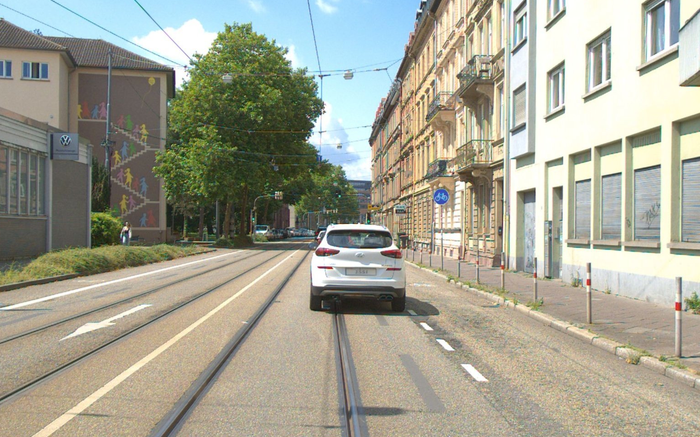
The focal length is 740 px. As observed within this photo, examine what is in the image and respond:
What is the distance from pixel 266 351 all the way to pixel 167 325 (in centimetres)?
285

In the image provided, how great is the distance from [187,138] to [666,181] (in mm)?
46392

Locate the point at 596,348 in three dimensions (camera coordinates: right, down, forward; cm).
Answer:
(344, 173, 1027)

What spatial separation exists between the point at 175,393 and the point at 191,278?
1609cm

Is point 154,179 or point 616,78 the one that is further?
point 154,179

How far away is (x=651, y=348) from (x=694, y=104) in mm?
6087

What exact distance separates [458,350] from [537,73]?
16.6 metres

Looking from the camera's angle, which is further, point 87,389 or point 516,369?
point 516,369

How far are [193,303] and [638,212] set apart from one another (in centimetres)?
1016

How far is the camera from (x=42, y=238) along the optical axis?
34.1 m

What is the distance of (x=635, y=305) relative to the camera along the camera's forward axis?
1477 cm

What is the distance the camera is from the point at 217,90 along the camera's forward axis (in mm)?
55988

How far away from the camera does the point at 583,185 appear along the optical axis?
2057cm

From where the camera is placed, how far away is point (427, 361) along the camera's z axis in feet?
28.8

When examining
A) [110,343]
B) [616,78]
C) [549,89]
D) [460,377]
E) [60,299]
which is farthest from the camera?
[549,89]

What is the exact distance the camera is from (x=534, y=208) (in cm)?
2560

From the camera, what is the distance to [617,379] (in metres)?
8.05

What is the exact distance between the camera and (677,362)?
870 centimetres

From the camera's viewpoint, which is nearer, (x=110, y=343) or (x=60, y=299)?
(x=110, y=343)

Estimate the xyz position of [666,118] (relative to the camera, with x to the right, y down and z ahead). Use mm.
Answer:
(6478, -1945, 15055)

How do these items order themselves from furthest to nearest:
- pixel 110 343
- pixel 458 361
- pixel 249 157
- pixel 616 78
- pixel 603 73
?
pixel 249 157 → pixel 603 73 → pixel 616 78 → pixel 110 343 → pixel 458 361

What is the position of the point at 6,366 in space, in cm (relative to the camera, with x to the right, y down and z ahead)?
(-375, 154, 800)

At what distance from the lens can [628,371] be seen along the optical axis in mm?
8519
